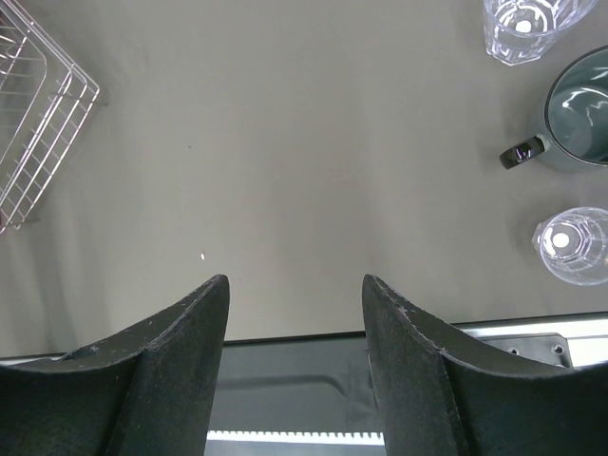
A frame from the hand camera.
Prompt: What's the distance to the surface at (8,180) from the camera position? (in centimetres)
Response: 60.9

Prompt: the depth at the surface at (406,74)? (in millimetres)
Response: 404

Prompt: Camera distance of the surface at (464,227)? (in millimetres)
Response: 392

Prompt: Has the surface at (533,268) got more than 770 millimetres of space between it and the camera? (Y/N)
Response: N

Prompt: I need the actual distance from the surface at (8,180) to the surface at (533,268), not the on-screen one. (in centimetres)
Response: 76.9

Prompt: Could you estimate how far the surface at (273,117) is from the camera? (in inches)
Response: 18.1

